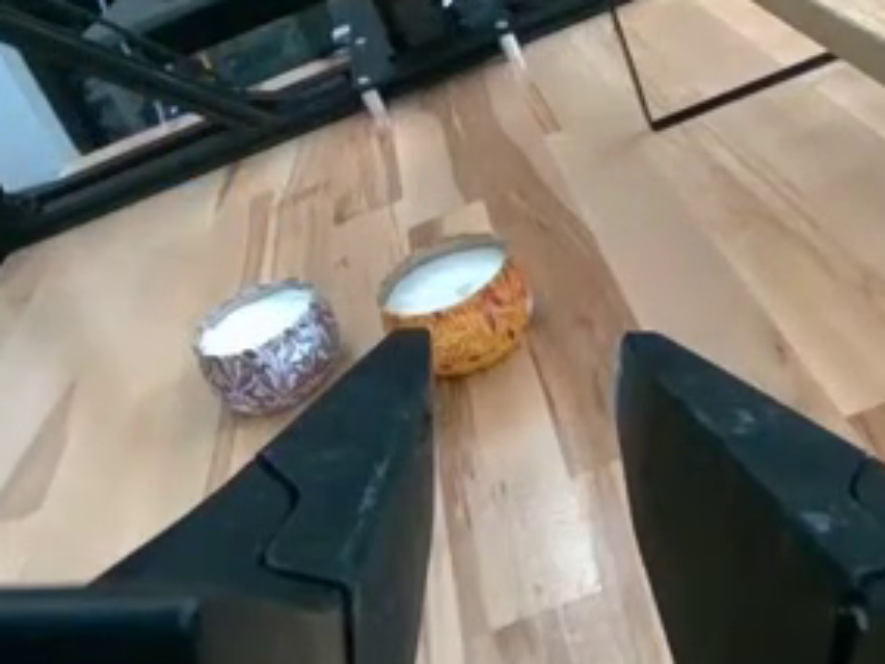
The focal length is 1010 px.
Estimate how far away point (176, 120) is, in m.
0.888
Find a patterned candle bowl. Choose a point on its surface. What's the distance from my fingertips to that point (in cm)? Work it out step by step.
Where the fingertips would meet: at (546, 370), depth ≈ 10.9 cm
Patterned candle bowl: at (272, 347), depth ≈ 42.8 cm
Ahead = object depth - fingertip depth = 42.8 - 10.9 = 31.9 cm
Right of the fingertips ≈ -8.5 cm
Down from the fingertips ≈ 4.5 cm
Distance = sqrt(ahead^2 + right^2 + down^2) = sqrt(31.9^2 + (-8.5)^2 + 4.5^2) = 33.3 cm
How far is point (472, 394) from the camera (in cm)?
40.3
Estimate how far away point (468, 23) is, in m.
0.765
